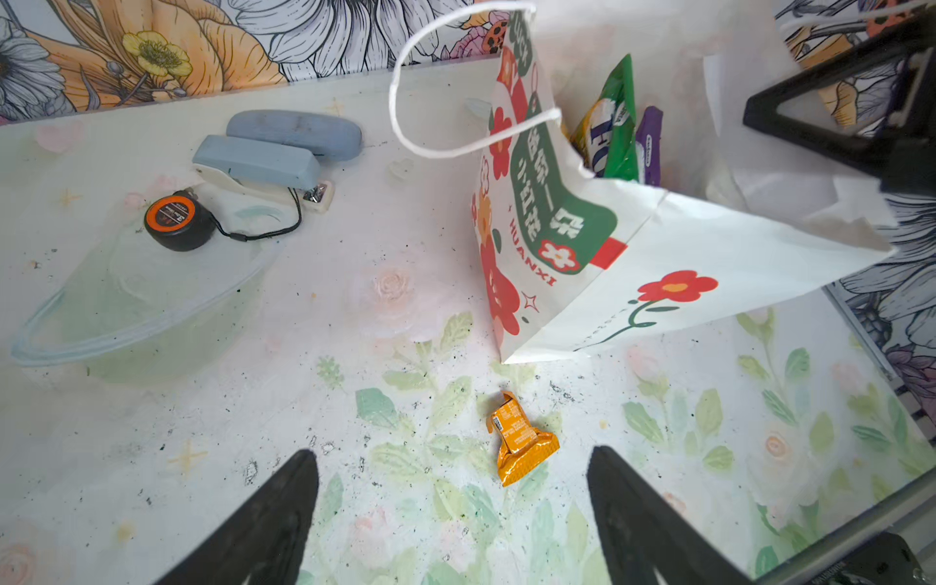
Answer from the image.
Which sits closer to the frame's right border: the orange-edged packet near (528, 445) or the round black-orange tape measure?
the orange-edged packet
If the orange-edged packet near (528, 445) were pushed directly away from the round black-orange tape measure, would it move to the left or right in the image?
right
